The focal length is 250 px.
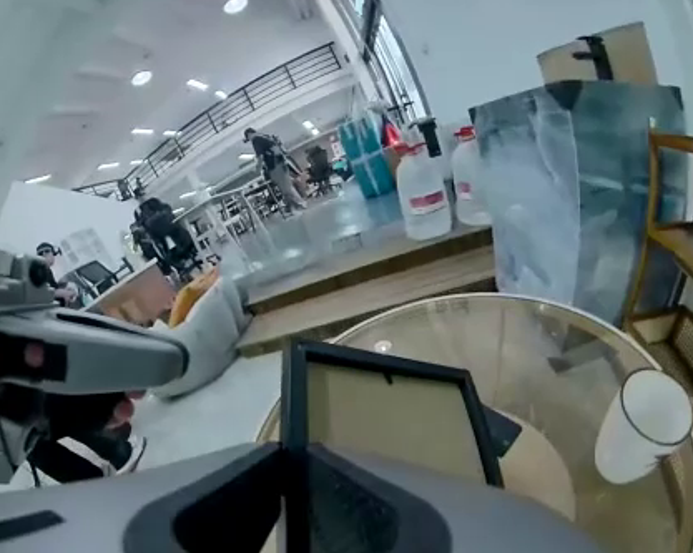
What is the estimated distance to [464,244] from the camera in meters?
1.414

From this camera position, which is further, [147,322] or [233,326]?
[147,322]

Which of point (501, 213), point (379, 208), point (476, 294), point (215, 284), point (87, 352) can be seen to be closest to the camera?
point (87, 352)

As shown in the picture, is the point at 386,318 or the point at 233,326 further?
the point at 233,326

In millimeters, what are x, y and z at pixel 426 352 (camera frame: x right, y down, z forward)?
(166, 150, 493)

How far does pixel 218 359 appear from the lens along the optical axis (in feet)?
4.146

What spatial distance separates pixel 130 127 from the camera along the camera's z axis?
5.087m

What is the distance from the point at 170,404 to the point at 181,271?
7.297 ft

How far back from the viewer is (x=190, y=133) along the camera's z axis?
19.452 ft

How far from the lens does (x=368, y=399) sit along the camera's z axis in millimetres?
130

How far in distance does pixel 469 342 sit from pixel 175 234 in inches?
127.86

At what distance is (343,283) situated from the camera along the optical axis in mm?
1519

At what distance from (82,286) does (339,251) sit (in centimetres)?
324.0

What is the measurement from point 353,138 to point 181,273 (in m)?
2.660

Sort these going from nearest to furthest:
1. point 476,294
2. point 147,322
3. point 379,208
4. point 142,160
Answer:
point 476,294 → point 147,322 → point 379,208 → point 142,160

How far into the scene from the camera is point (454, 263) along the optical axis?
1.354 metres

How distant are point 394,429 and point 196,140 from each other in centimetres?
819.7

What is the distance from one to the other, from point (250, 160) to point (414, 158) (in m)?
6.376

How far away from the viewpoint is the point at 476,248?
141.2cm

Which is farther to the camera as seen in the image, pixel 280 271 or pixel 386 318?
pixel 280 271

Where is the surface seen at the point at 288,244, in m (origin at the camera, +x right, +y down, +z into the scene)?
(-0.539, -0.307, 2.336)

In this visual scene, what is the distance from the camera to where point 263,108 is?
5.652m

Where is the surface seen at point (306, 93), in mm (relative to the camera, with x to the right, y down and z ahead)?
(-788, -4459, 5554)
